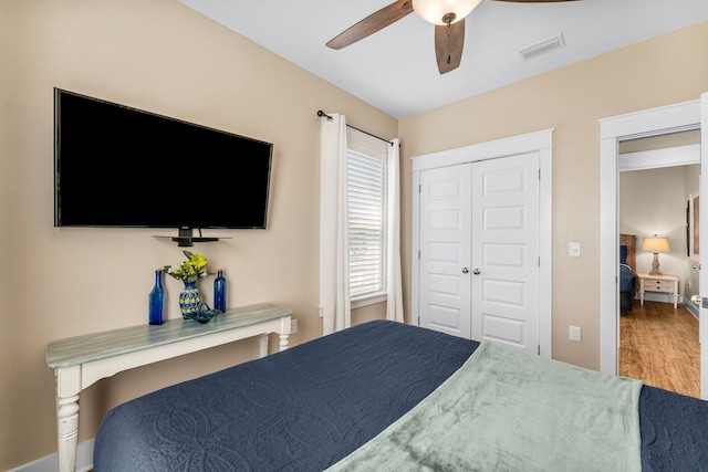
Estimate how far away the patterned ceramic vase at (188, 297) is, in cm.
196.2
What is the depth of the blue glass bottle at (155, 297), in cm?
188.5
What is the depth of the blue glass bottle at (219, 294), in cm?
214.3
